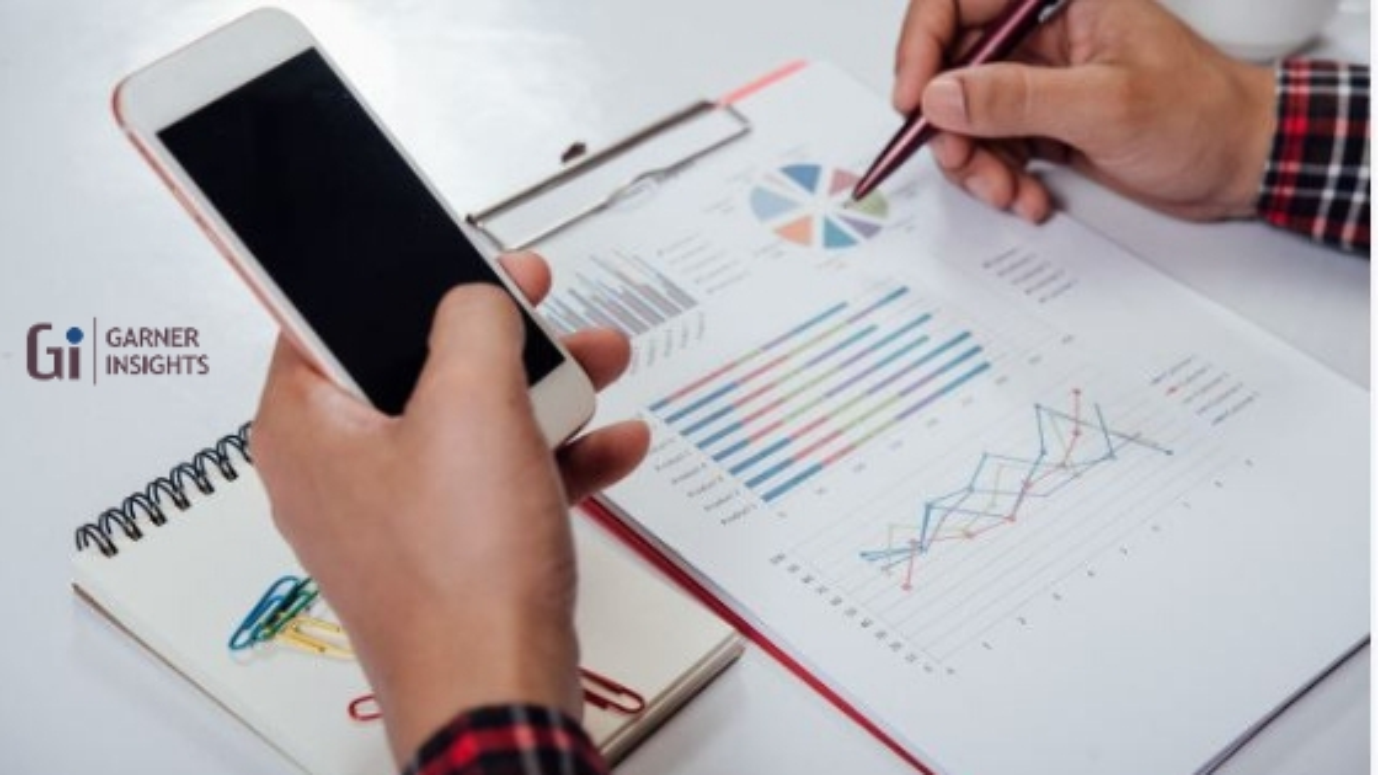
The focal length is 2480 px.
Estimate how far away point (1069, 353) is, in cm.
77.0
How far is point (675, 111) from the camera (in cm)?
85.2
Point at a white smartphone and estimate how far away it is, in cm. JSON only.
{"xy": [321, 212], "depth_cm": 65.8}
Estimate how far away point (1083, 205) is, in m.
0.839
